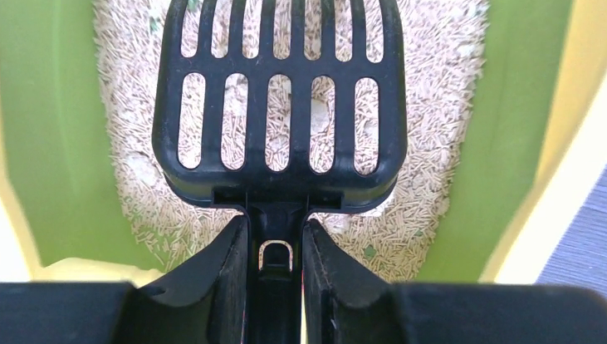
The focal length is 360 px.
What's the camera-distance offset of the spot at pixel (462, 197) beyond the spot at pixel (284, 203)? Answer in a sentence. -> Taking the spot at pixel (284, 203) as the reference, the spot at pixel (462, 197) is farther away by 0.092 m.
From this vantage point, how far off is the spot at pixel (19, 36)? Answer in a sentence. -> As far as I can tell, the spot at pixel (19, 36) is 0.177 m from the camera.
The spot at pixel (284, 203) from the spot at pixel (545, 315), distance? Answer in a sentence. -> The direct distance between the spot at pixel (284, 203) and the spot at pixel (545, 315) works out to 0.103 m.
Are the camera and the spot at pixel (267, 49) separated by more than 0.054 m? Yes or no? -> Yes.
How far back is the spot at pixel (591, 149) relative to the spot at pixel (545, 315), as seen by the camera? Answer in a sentence. -> Seen from the camera, the spot at pixel (591, 149) lies further off than the spot at pixel (545, 315) by about 0.093 m.
For this image, determine the depth of the spot at pixel (579, 94). Answer in a sentence. -> The spot at pixel (579, 94) appears at a camera distance of 0.135 m.
